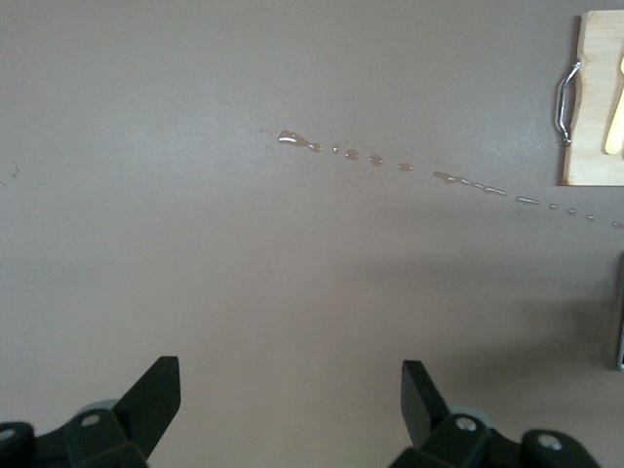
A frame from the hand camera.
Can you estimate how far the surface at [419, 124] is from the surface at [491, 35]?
~6 inches
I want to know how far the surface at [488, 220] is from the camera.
~23 inches
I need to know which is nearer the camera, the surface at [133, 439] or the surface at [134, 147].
The surface at [133, 439]
